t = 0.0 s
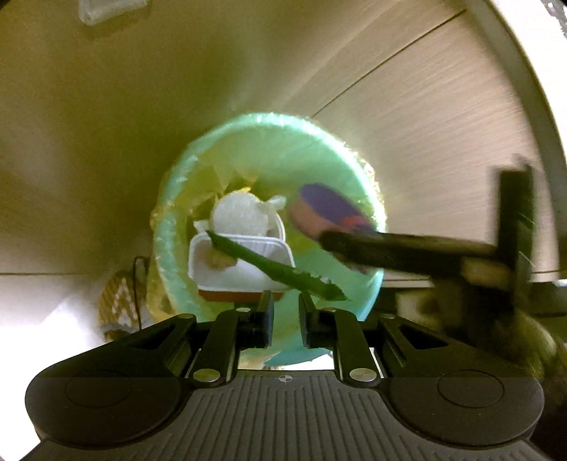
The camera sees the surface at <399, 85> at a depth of 0.251 m.
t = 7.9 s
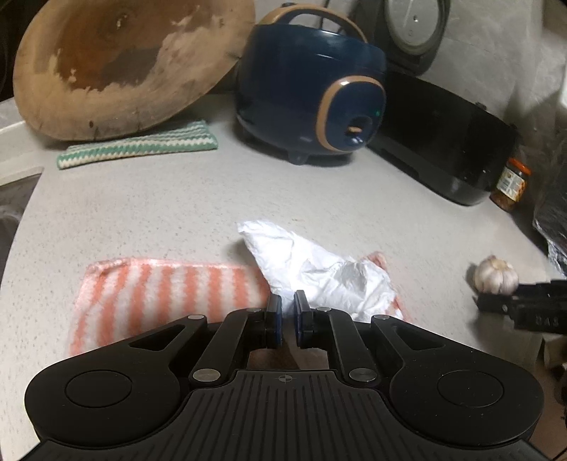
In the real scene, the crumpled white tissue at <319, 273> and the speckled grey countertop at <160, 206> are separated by 0.176 m, point to point.
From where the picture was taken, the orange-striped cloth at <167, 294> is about 0.164 m away.
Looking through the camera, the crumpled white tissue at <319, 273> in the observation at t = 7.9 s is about 0.151 m away.
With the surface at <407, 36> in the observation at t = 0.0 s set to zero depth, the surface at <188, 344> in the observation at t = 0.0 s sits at -0.128 m.
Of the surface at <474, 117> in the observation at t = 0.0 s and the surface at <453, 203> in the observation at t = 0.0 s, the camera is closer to the surface at <474, 117> in the observation at t = 0.0 s.
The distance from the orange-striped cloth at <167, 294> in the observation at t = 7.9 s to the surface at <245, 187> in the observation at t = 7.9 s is 0.164 m.
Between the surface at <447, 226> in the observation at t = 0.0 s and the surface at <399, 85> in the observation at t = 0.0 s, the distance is 0.201 m.
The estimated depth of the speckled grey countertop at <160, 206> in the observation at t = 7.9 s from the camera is 0.242 m.
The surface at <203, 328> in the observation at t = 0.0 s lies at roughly 0.087 m from the camera.
